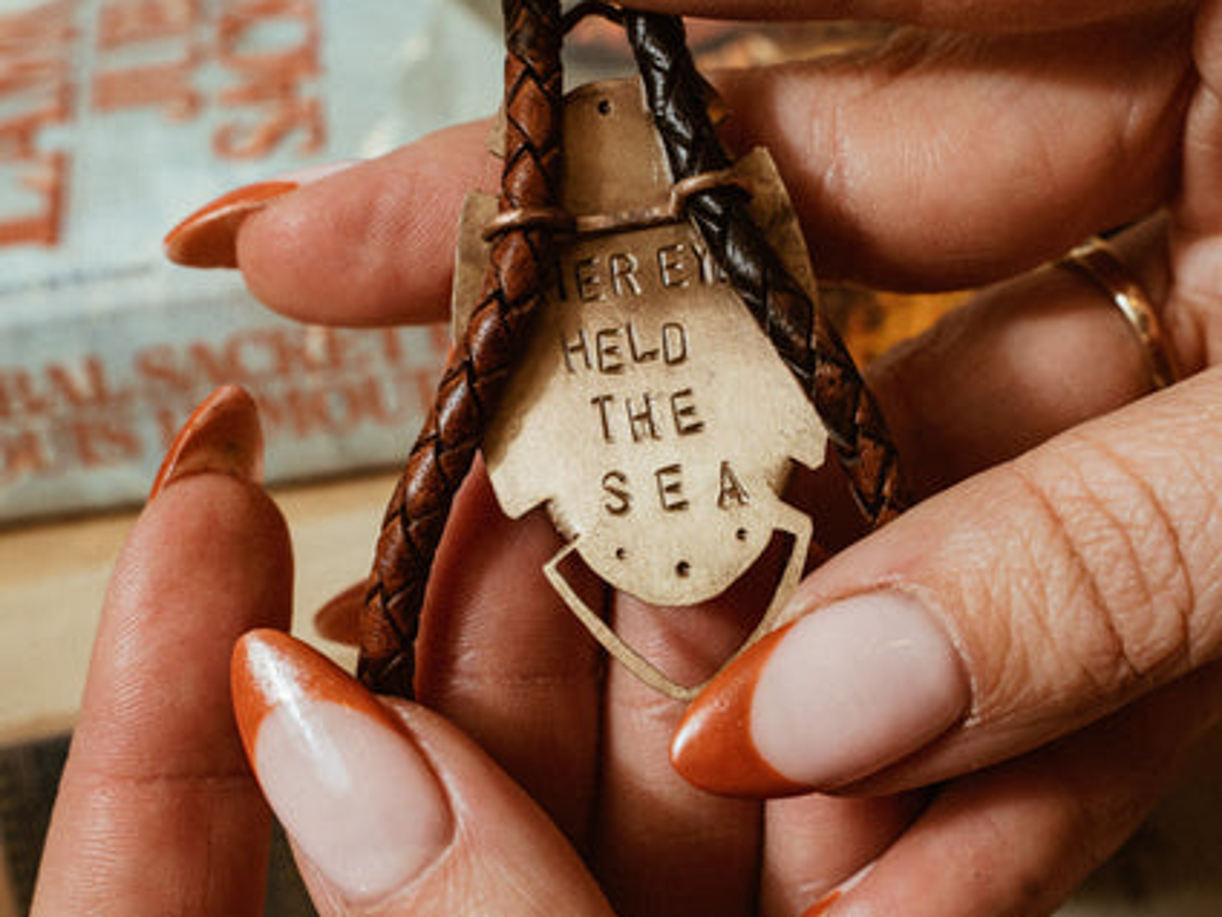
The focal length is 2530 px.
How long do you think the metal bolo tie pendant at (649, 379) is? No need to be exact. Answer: 49mm
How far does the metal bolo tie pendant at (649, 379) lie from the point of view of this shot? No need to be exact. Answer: 200mm
